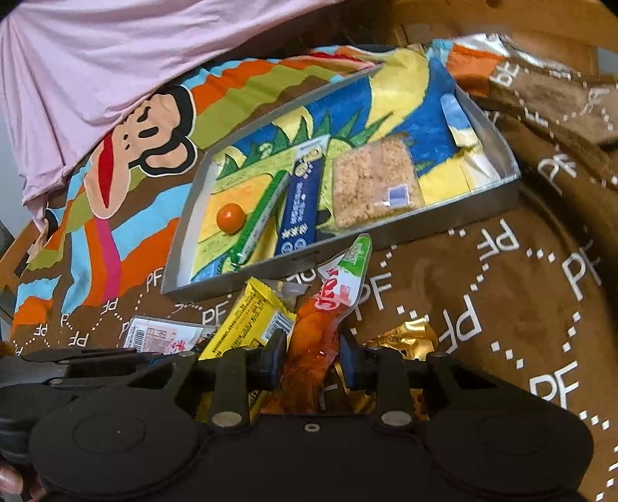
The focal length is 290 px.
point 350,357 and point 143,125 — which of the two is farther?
point 143,125

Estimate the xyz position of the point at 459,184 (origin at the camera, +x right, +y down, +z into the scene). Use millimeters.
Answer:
(119, -66, 206)

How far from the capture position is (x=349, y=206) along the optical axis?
0.758ft

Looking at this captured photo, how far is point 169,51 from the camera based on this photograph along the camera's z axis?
1.437ft

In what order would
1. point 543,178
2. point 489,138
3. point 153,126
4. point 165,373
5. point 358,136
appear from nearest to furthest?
point 165,373 < point 543,178 < point 489,138 < point 358,136 < point 153,126

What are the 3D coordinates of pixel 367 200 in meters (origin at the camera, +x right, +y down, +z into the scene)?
(0.044, -0.052, 0.222)

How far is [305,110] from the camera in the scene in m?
0.364

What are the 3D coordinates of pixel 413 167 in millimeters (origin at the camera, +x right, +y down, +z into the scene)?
(82, -81, 216)

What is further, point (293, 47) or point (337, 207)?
point (293, 47)

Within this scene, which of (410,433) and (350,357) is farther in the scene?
(350,357)

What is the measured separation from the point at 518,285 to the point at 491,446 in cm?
13.7

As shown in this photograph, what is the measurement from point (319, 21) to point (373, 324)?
770 millimetres

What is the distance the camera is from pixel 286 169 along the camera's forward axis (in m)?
0.337

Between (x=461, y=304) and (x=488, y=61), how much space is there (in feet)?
0.852

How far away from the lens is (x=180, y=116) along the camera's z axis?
1.508 feet

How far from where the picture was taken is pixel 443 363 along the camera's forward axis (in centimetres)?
8.3

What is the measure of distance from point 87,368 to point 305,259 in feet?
0.575

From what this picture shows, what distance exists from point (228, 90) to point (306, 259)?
39.7cm

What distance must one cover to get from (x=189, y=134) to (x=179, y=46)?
0.777 feet

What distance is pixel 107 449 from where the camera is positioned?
3.7cm

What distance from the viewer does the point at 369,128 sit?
0.301 meters

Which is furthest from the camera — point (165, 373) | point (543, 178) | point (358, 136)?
point (358, 136)

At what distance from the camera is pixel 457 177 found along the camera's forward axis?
210mm
